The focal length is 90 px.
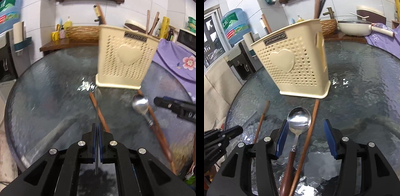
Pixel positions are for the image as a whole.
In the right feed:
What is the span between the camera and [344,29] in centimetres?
48.4

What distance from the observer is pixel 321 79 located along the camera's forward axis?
0.170 meters

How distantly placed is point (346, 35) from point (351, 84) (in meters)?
0.614

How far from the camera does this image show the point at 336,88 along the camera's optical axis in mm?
208

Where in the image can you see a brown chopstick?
[310,129]

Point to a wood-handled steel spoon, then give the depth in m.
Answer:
(299, 120), 0.157 m

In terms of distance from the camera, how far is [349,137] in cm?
12.7

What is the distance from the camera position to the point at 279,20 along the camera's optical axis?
2.433 ft

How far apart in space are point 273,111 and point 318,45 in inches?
6.92

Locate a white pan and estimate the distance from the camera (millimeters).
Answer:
(355, 27), 406 millimeters

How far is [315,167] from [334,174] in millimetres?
32

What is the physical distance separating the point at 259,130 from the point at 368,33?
2.653ft

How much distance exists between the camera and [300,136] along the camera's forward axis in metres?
0.157

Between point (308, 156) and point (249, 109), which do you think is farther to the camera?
point (249, 109)

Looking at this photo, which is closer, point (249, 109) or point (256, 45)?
point (256, 45)

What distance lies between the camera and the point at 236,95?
37.2 cm

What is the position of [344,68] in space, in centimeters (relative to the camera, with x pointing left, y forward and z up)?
(-13.2, 25.5, 9.2)

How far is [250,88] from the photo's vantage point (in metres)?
0.362

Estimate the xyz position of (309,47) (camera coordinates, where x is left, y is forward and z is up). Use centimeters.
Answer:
(-1.1, 12.1, 7.3)

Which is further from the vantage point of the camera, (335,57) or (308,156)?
(335,57)
